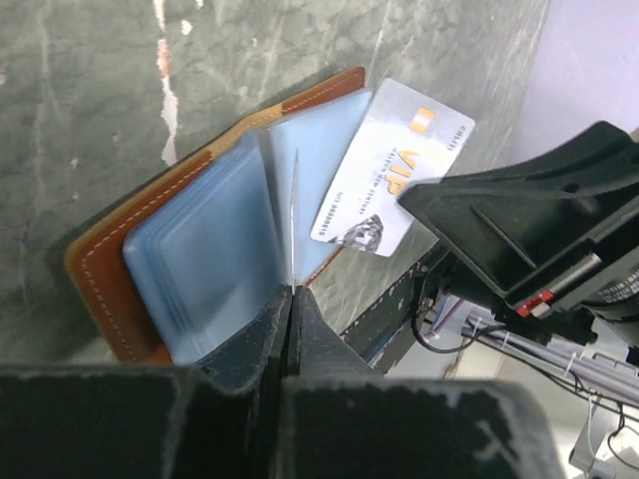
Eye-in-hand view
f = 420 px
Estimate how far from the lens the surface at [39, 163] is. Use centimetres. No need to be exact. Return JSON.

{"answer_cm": 10}

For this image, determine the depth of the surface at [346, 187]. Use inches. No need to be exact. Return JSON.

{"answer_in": 8}

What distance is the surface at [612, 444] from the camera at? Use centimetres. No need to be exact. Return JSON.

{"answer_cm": 77}

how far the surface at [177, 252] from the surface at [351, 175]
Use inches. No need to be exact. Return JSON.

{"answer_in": 4}

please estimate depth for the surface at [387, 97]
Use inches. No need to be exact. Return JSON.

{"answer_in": 8}

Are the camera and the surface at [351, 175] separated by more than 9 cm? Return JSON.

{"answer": true}

